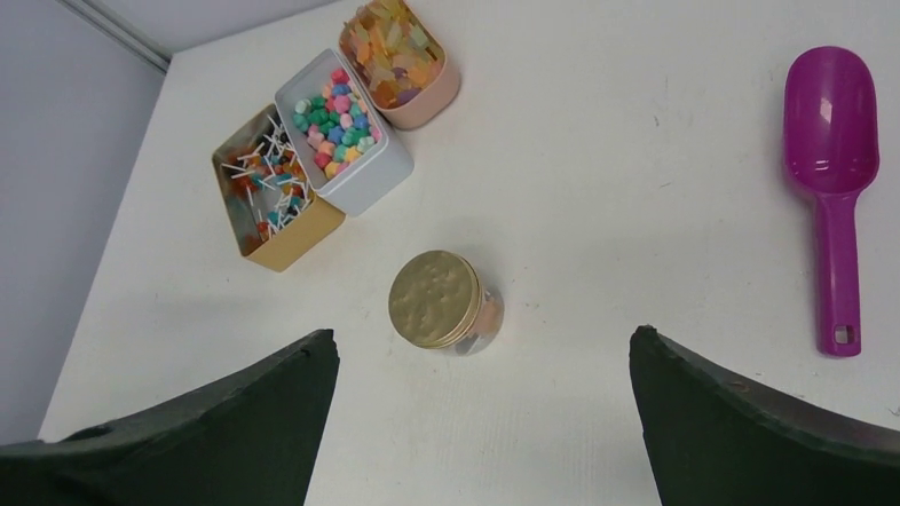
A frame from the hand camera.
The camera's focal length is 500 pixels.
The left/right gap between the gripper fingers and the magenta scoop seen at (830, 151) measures 251 millimetres right.
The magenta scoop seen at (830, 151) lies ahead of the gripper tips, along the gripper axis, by 217 millimetres.
